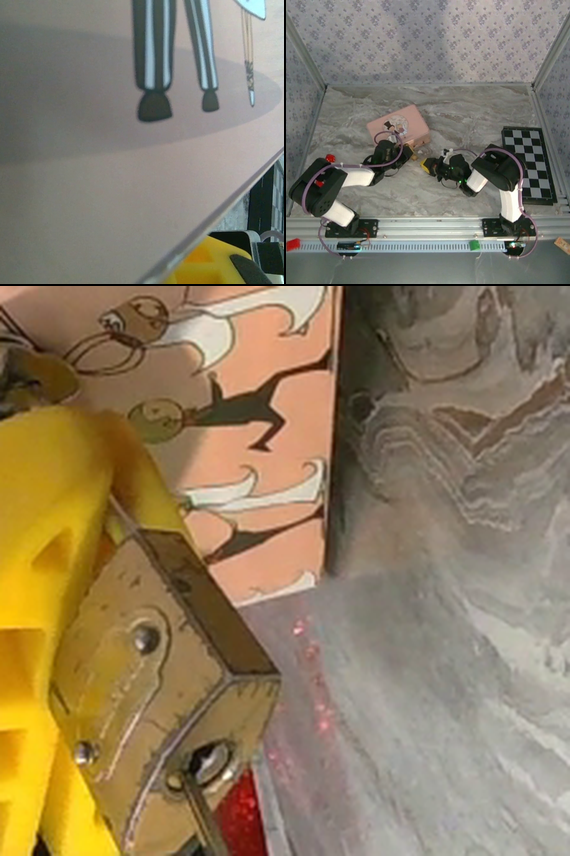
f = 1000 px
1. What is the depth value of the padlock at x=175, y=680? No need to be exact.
About 11 cm
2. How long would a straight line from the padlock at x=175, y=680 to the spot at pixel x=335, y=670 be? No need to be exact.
About 17 cm
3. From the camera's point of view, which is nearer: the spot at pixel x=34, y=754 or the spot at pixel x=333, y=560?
The spot at pixel x=34, y=754
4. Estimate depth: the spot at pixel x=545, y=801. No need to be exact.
About 15 cm
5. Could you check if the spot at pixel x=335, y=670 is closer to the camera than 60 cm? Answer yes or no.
Yes
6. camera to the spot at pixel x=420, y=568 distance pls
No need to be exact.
About 19 cm
